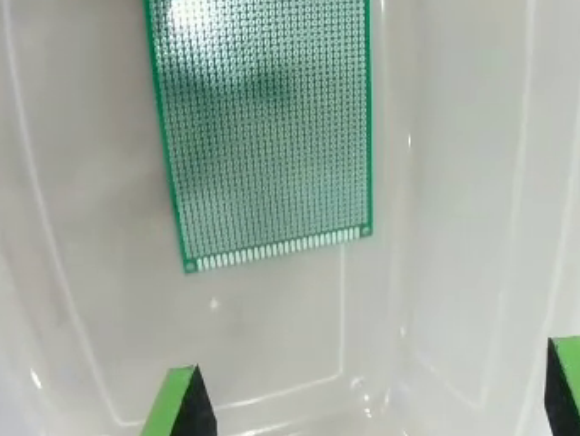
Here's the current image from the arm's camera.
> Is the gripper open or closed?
It is open.
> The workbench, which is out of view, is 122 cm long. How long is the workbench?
122 cm
> How far does the camera sit from the point at <180, 289> (mm)?
Approx. 253 millimeters
> The speckled light-green PCB located at <258, 102> from the point at <356, 182>, distance (mm)?
Approx. 56 millimeters
> Depth to the point at <44, 380>, please. (in mm)
Approx. 254 millimeters
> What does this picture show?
A green perforated circuit board lies in a whitish plastic container, with two green-and-black gripper fingers at the bottom of the view.
